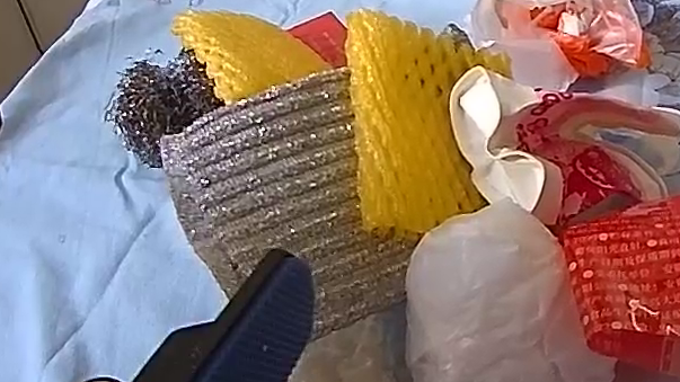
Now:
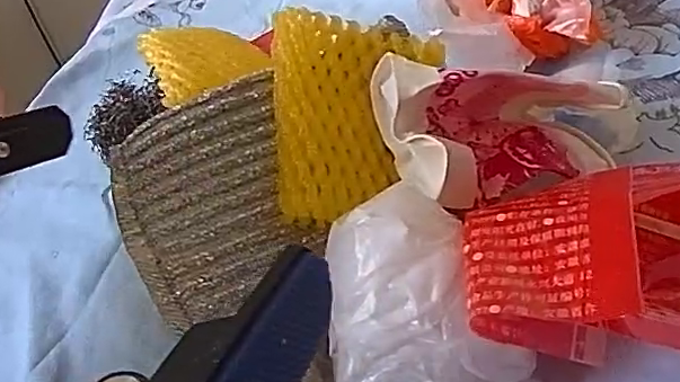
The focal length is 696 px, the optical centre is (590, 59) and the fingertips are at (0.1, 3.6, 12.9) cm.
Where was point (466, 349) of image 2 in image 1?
[565, 363]
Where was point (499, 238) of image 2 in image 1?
[604, 257]
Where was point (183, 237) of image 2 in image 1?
[258, 241]
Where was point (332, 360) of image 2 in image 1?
[412, 370]
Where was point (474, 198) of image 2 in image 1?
[557, 216]
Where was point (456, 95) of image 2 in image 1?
[547, 114]
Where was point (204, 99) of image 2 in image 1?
[271, 95]
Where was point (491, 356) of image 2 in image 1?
[582, 368]
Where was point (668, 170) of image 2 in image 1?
out of view
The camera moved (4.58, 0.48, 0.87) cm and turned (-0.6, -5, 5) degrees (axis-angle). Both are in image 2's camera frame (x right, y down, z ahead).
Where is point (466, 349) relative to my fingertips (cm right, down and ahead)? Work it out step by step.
Same point in image 1: (565, 363)
Lens distortion: large, but it mostly cancels out here
Corrected for the turn = (565, 363) rotated by (0.6, 5, -5) degrees = (652, 353)
Shift in x = 652 - 466 = 186 px
Pixels from centre = 652 - 590 = 62 px
Depth = (focal length * move right - pixels from centre * move ahead) / shift = (696 * 4.58 - 62 * 0.87) / 186 = (3187.68 - 53.94) / 186 = 3133.74 / 186 = 16.8 cm
Right of the camera ~ -3.3 cm
Down from the camera ~ 7.6 cm
From the fingertips = (right, down, depth) - fingertips = (-3.3, 7.6, 16.8) - (0.1, 3.6, 12.9) = (-3.4, 4.0, 3.9) cm
Would the fingertips close on that exact spot? no
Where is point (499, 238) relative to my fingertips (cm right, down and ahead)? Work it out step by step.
Same point in image 1: (604, 257)
Lens distortion: small
Corrected for the turn = (604, 257) rotated by (0.6, 5, -5) degrees = (682, 246)
Shift in x = 682 - 499 = 183 px
Pixels from centre = 682 - 590 = 92 px
Depth = (focal length * move right - pixels from centre * move ahead) / shift = (696 * 4.58 - 92 * 0.87) / 183 = (3187.68 - 80.04) / 183 = 3107.64 / 183 = 17.0 cm
Right of the camera = (x - centre x) * depth / focal length = (499 - 590) * 17.0 / 696 = -2.2 cm
Down from the camera = (y - centre y) * depth / focal length = (238 - 59) * 17.0 / 696 = 4.4 cm
From the fingertips = (right, down, depth) - fingertips = (-2.2, 4.4, 17.0) - (0.1, 3.6, 12.9) = (-2.3, 0.8, 4.1) cm
Would the fingertips close on that exact spot? no
